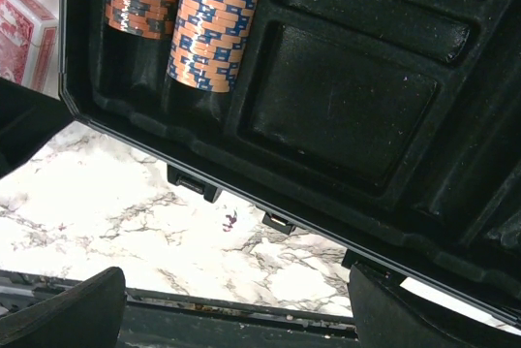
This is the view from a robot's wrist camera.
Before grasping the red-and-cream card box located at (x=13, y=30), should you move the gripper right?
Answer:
nope
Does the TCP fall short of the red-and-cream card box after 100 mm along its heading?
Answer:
yep
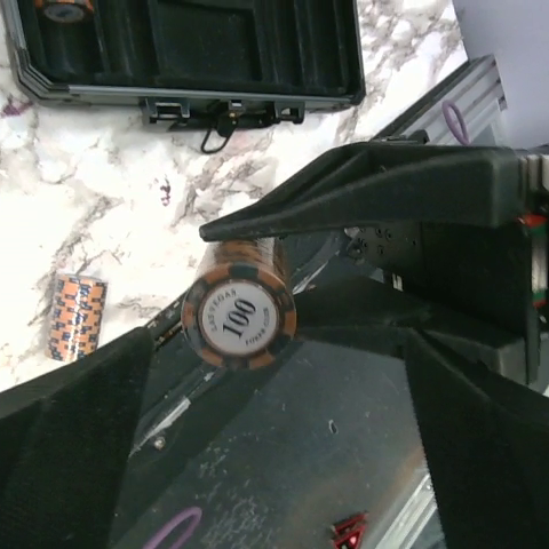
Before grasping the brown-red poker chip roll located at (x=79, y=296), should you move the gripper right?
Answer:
nope
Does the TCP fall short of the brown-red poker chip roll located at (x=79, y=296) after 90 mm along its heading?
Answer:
yep
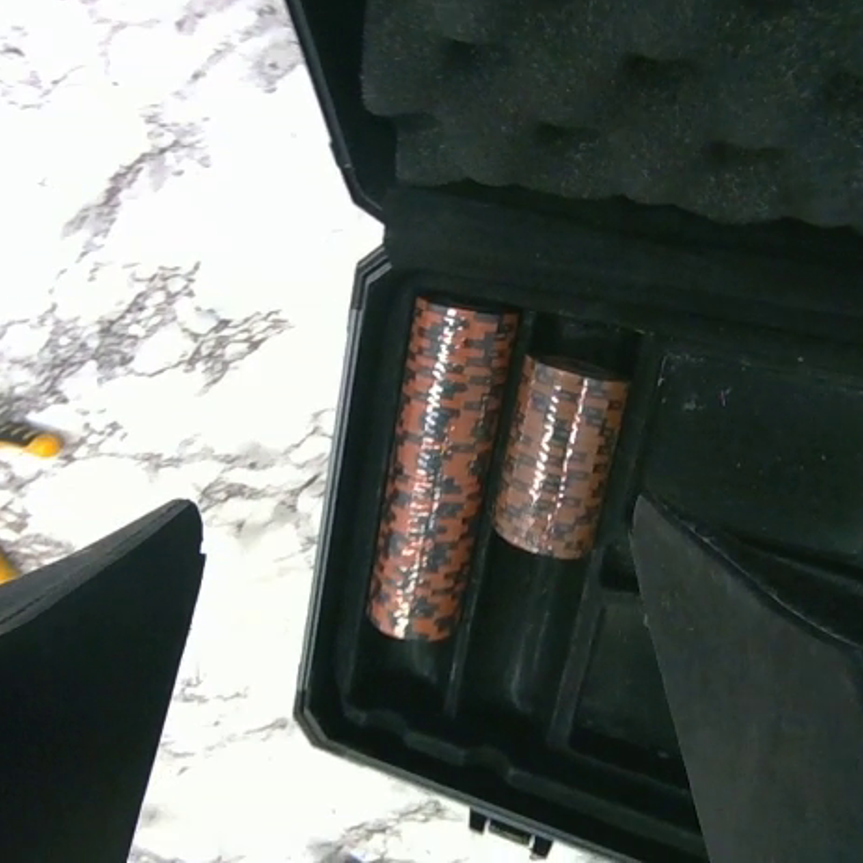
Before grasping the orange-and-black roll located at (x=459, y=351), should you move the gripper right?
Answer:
yep
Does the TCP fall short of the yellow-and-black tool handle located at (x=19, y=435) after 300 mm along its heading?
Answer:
nope
